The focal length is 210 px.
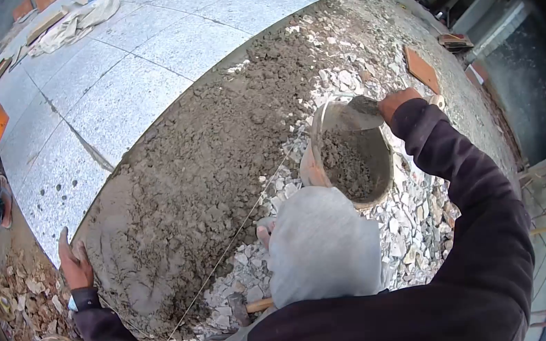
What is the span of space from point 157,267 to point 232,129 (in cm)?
49.5

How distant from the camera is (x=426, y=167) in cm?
25.8

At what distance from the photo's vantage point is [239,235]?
0.584 m

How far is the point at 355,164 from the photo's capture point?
26.67 inches

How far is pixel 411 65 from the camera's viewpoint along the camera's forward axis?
4.388 ft

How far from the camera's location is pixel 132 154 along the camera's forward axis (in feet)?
1.825

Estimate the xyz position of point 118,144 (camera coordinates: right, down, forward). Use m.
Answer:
(-0.480, -0.094, 0.535)

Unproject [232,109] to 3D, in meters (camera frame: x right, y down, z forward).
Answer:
(-0.143, -0.221, 0.731)

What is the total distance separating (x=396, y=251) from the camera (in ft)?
2.338

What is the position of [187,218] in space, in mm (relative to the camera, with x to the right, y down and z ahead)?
(-227, 125, 527)

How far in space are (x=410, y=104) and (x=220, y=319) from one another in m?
0.695

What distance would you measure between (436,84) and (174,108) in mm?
1952

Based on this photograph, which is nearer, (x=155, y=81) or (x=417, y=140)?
(x=417, y=140)

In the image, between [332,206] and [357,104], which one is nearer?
[332,206]

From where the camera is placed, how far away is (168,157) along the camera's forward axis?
0.580 metres

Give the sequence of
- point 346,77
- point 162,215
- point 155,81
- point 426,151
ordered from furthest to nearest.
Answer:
1. point 346,77
2. point 155,81
3. point 162,215
4. point 426,151

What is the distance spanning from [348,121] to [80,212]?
79.2 centimetres

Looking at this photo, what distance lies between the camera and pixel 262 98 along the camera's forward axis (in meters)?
0.789

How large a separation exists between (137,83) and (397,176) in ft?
3.737

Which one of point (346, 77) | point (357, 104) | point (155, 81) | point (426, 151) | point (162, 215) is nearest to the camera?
point (426, 151)

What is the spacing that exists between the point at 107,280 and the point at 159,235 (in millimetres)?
225

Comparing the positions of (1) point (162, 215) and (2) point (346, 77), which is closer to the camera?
(1) point (162, 215)

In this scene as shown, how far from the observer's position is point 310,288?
10.35 inches
